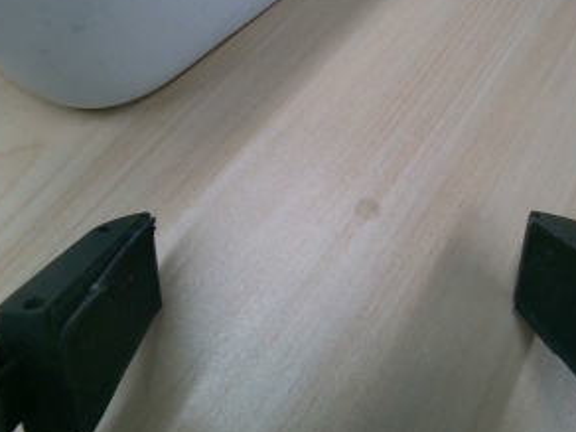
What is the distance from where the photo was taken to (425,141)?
0.404ft

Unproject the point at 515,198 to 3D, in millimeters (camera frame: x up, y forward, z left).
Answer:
(5, 115, -62)

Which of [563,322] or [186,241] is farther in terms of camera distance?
[186,241]

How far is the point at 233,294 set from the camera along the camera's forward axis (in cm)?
10.3

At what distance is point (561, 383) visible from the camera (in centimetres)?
9.3

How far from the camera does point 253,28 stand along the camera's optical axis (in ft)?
0.470

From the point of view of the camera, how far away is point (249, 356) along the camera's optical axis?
0.316ft

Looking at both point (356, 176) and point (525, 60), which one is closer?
point (356, 176)

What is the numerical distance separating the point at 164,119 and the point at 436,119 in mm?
81

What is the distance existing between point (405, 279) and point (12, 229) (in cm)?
10.0

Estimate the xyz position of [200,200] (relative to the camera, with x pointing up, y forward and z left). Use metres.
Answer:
(0.004, 0.114, 0.023)

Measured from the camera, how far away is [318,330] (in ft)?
0.325

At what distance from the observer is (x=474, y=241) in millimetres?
109

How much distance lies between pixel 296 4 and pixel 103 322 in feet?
0.414

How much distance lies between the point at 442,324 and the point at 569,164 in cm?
6.3

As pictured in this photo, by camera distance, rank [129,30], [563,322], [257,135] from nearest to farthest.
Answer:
[563,322] < [129,30] < [257,135]

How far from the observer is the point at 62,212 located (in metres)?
0.113

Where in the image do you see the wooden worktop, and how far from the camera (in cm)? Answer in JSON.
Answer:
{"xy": [391, 148], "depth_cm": 12.2}
